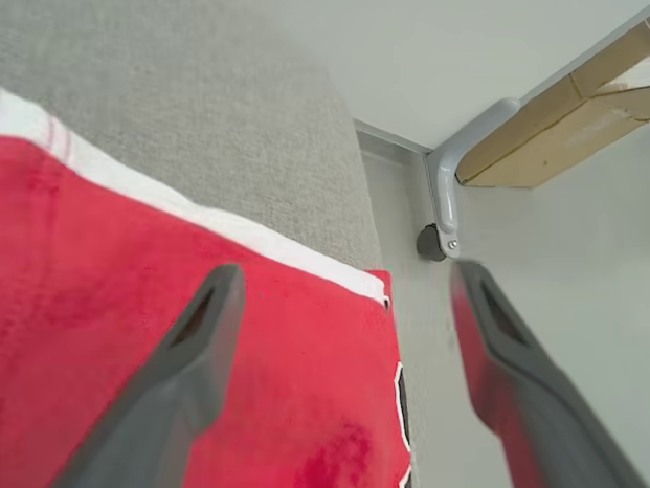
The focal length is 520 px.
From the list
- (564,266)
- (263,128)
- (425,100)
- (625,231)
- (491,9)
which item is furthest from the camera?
(625,231)

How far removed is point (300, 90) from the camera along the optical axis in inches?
12.93

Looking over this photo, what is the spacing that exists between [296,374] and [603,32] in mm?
703

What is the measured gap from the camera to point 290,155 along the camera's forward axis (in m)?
0.29

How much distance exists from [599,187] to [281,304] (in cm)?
144.3

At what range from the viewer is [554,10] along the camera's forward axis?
2.127 feet

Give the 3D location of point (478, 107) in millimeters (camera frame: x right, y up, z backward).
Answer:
(244, 215, -813)

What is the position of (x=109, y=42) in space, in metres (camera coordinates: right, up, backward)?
(-0.102, 0.096, -0.244)

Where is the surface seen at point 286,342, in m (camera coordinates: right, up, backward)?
(-0.015, -0.039, -0.206)

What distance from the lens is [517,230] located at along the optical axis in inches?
44.88

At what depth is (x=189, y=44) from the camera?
0.28 meters

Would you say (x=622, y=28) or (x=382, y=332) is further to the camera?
(x=622, y=28)

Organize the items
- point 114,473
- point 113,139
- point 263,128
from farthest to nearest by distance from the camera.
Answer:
1. point 263,128
2. point 113,139
3. point 114,473

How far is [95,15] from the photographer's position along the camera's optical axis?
0.804ft

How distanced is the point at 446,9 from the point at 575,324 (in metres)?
0.77

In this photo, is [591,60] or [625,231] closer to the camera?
[591,60]

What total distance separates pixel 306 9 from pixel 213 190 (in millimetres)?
464

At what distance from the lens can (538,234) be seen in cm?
117.7

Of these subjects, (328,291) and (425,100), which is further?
(425,100)

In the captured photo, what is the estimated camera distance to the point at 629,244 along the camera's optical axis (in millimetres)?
1394

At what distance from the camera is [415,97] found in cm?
78.1

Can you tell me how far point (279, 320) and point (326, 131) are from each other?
0.513 ft

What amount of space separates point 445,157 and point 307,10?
0.37 meters
